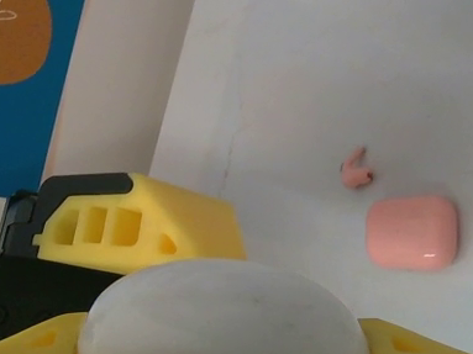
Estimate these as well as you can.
What sign is the pink case near [411, 231]'s horizontal offset from centre if rightward counts as positive, negative or positive?
Answer:
positive
Reading the photo right to left like a line of Arabic text, do you come to the pink case near [411, 231] before or after the photo's centre?
Answer:
before
